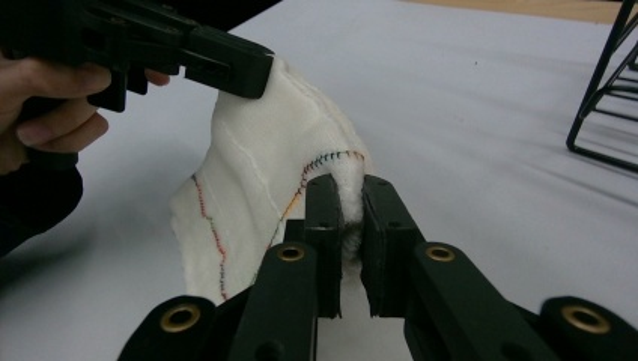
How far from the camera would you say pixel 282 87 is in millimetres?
162

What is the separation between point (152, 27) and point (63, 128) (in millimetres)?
83

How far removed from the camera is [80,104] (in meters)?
0.177

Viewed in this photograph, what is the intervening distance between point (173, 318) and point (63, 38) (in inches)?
5.37

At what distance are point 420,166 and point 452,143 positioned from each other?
31 mm

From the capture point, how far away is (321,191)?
0.307 ft

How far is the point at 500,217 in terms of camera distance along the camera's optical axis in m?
0.189

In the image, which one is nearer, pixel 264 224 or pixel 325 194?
pixel 325 194

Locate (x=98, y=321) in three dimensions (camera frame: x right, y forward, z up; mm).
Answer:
(-135, 199, -87)

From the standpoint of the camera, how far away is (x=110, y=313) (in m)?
0.201

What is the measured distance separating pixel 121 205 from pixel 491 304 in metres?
0.288

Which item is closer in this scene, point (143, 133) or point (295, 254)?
point (295, 254)

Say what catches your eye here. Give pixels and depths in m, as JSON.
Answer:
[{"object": "cloth", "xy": [259, 161], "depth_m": 0.163}]

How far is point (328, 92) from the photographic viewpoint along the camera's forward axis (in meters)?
0.316

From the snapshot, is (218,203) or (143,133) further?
(143,133)

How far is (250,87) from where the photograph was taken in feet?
0.547

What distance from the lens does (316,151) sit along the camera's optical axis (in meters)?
0.123

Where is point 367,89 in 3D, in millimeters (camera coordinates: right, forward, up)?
(46, 306, 85)
